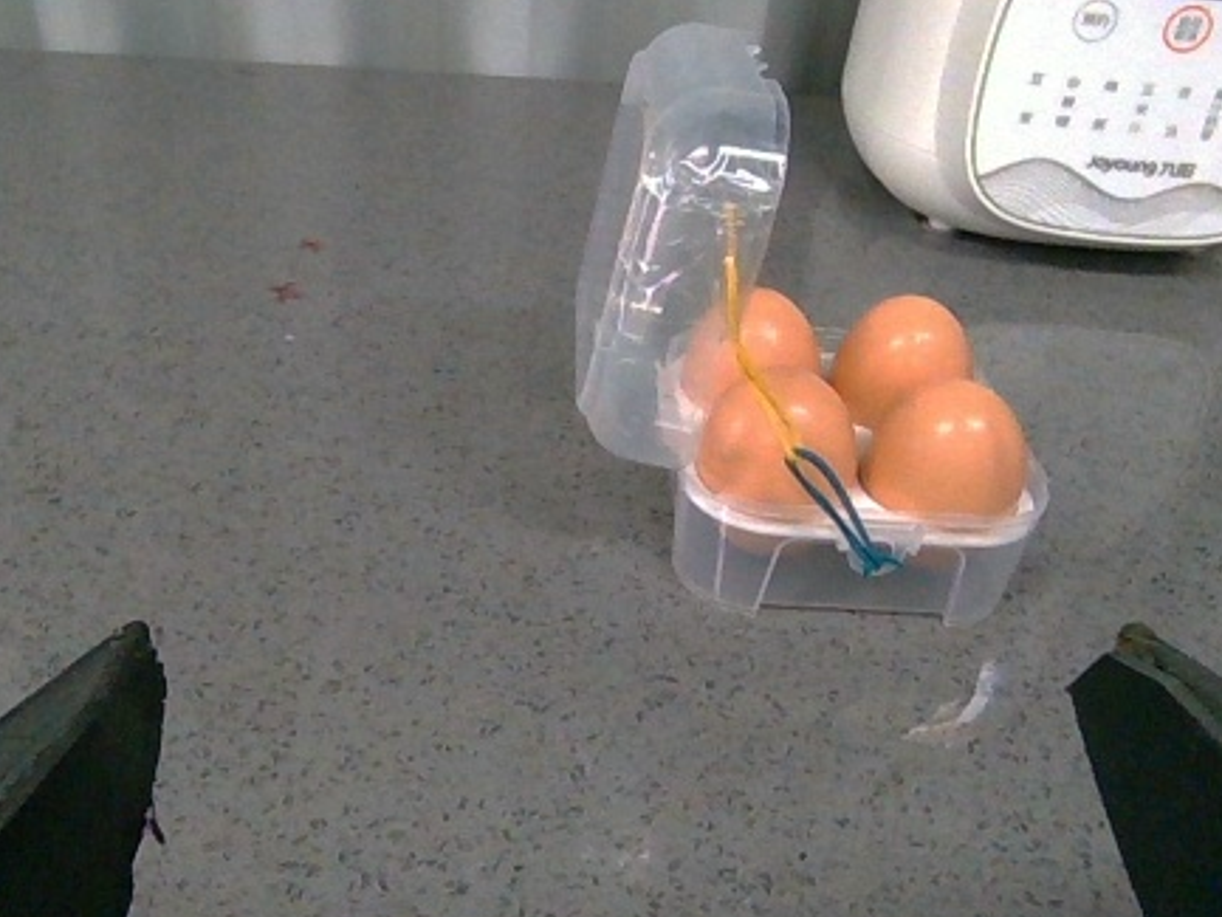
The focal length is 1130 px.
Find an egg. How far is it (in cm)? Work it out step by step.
Position in the image: (946, 455)
Endpoints: (871, 444), (1026, 450)
Size in the image = sqrt((1026 - 871)**2 + (450 - 444)**2) = 155 px
Actual size ~ 3.9 cm
Depth = focal length * actual size / size in the image = 1130 * 3.9 / 155 = 28.4 cm
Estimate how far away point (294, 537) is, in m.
0.329
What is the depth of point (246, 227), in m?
0.524
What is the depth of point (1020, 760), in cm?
27.0
